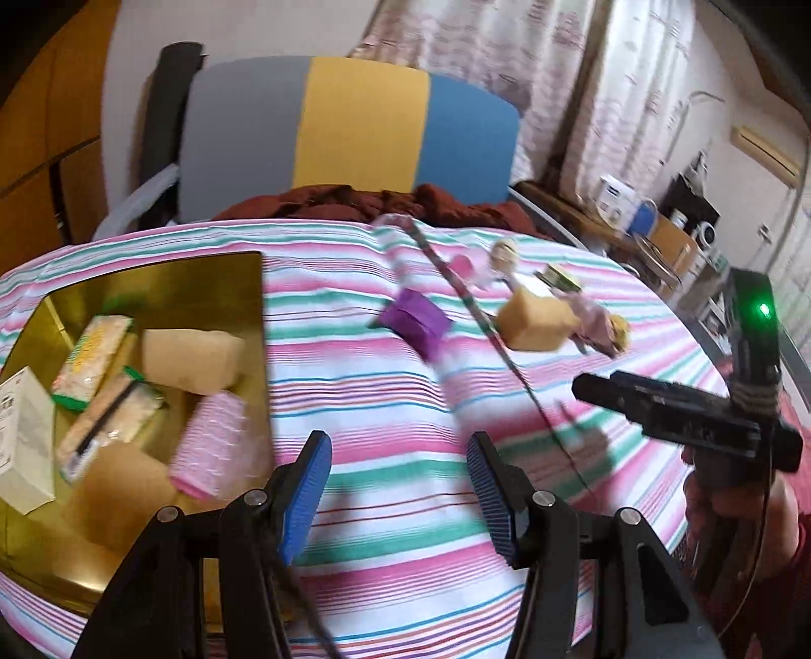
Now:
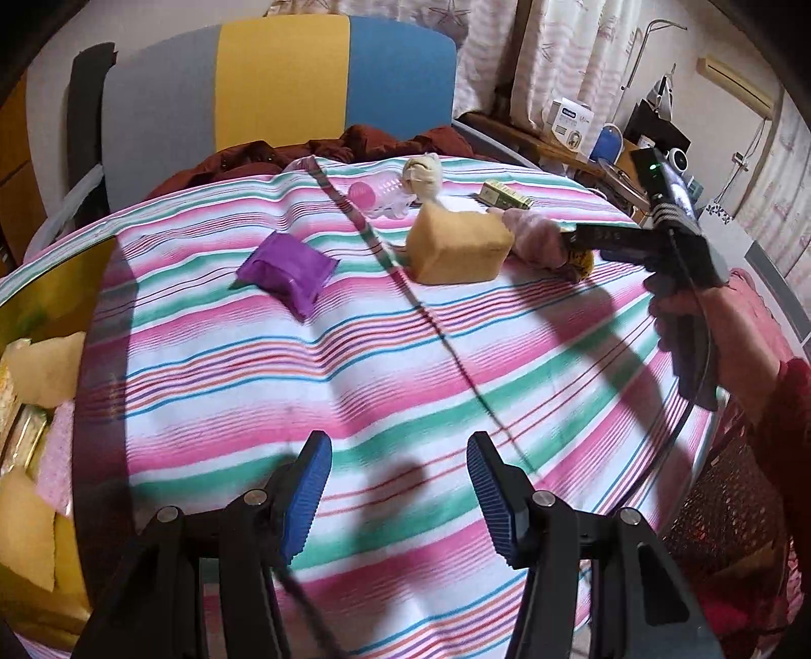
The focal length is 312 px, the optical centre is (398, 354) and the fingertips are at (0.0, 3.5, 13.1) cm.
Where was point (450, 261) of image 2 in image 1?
[535, 335]
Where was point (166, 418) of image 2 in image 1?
[325, 423]
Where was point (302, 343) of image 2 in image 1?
[430, 381]
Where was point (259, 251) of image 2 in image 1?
[398, 302]
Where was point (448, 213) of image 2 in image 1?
[536, 297]
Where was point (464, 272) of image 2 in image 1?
[541, 343]
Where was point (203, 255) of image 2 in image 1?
[333, 291]
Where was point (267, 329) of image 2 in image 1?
[406, 366]
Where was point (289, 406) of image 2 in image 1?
[431, 427]
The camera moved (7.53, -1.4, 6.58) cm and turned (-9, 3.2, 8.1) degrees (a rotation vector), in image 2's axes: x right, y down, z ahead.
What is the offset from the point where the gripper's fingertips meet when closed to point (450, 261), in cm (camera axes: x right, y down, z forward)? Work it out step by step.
Match in image 1: (535, 335)
Lens distortion: too large to triangulate
Depth ≈ 22.7 cm
Right of the camera ≈ 4.0 cm
Down from the camera ≈ -7.1 cm
From the fingertips = (right, down, depth) - fingertips = (4.0, -7.1, 22.7) - (0.0, 3.5, 13.1) = (4.0, -10.6, 9.6) cm
Is that point where the fingertips would close? no
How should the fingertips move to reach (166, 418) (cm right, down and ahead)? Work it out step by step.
Match in image 1: (325, 423)
Lens distortion: too large to triangulate
Depth ≈ 14.0 cm
Right of the camera ≈ -13.3 cm
Down from the camera ≈ 3.7 cm
From the fingertips = (right, down, depth) - fingertips = (-13.3, 3.7, 14.0) - (0.0, 3.5, 13.1) = (-13.3, 0.2, 0.9) cm
Is that point where the fingertips would close? no
